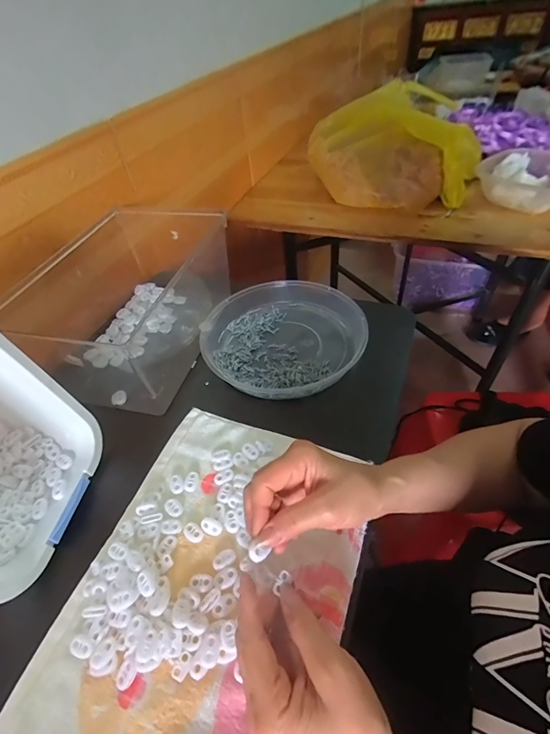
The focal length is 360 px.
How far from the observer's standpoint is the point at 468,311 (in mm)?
1727

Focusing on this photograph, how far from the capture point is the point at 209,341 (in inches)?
21.88

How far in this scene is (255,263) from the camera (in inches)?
51.47

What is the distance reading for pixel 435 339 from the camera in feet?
4.328

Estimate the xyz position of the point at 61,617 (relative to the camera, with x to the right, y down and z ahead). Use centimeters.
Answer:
(-19.2, 22.5, 32.5)

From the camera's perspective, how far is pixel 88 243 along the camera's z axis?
58.0cm

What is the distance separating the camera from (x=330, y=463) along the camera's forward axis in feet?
0.962

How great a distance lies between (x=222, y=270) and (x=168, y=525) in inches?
16.18

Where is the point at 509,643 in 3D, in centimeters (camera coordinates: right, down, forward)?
(15.9, 18.7, 24.5)

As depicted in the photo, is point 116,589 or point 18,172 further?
point 18,172

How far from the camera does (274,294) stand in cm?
60.5

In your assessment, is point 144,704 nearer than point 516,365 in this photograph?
Yes

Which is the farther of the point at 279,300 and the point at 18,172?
the point at 279,300

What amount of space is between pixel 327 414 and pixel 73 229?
2.017 feet

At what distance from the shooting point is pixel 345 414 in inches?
33.35

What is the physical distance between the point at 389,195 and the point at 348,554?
31.52 inches

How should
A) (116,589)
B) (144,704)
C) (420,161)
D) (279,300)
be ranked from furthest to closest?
(420,161), (279,300), (116,589), (144,704)

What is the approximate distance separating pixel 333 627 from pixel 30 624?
0.297 m

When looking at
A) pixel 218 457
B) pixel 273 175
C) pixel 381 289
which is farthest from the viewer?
pixel 381 289

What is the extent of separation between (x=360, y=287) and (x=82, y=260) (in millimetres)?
1256

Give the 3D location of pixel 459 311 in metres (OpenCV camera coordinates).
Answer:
(0.885, -0.264, 1.734)

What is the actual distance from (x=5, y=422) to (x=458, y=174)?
38.48 inches

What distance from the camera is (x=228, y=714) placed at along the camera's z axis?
0.272 metres
